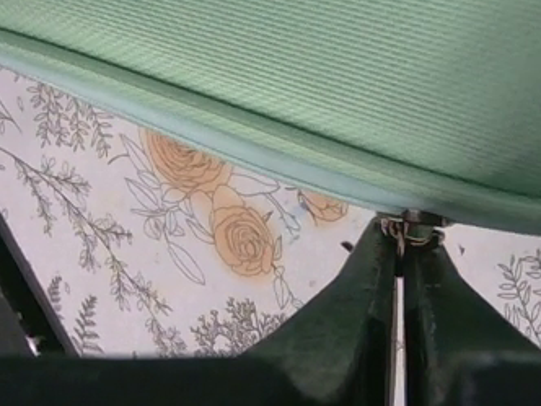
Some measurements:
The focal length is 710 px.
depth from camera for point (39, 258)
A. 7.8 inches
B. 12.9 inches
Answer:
B. 12.9 inches
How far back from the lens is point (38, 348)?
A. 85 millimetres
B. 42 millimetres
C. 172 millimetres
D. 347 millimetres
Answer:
D. 347 millimetres
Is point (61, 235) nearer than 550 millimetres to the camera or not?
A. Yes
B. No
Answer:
A. Yes
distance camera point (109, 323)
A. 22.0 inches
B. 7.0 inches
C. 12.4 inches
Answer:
C. 12.4 inches
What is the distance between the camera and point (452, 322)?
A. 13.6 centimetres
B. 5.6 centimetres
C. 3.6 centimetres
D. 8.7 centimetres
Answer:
D. 8.7 centimetres
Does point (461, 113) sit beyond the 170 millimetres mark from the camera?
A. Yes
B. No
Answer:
B. No
